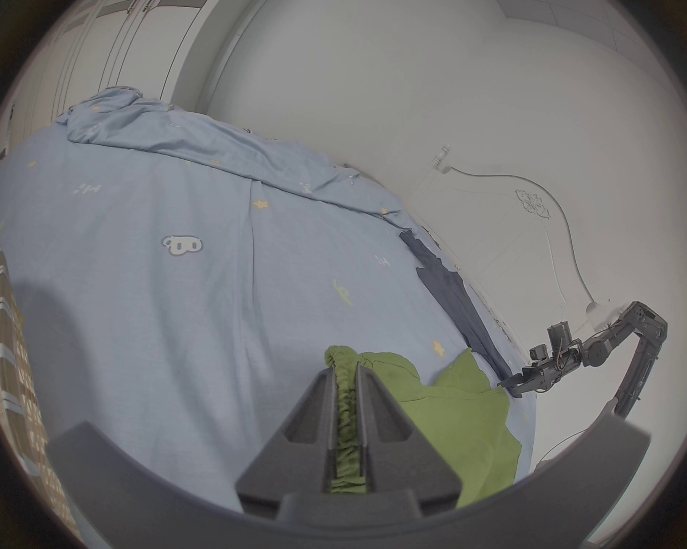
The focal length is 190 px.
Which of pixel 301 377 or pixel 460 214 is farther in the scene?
pixel 460 214

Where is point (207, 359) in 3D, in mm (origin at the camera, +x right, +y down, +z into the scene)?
(-118, 74, 134)

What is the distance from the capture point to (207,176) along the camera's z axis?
30.9 centimetres

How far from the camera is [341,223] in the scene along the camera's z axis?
490 millimetres

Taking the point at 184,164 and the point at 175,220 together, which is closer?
the point at 175,220

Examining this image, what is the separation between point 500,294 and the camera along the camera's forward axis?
786mm

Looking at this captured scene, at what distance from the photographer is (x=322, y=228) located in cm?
41.2

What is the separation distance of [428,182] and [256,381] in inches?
56.50

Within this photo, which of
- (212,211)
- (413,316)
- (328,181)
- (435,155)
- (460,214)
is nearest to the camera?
(212,211)

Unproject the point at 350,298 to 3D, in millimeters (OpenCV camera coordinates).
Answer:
(12, 38, 301)

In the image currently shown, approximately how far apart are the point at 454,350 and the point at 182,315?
47.3 cm

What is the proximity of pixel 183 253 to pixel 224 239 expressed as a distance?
62 mm

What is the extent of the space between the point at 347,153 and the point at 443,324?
1.548 m

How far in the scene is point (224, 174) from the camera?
1.153ft

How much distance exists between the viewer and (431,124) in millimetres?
1163

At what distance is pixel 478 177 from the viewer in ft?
2.930

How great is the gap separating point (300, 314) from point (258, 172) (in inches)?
15.37

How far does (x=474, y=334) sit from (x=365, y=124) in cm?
162.4

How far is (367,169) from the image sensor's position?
159.3 centimetres

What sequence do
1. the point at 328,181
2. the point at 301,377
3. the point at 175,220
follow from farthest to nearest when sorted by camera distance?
the point at 328,181
the point at 175,220
the point at 301,377

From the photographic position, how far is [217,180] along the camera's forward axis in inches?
12.57

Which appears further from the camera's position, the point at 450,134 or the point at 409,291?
the point at 450,134

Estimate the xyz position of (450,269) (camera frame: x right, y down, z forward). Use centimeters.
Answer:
(52.7, -2.3, 85.6)
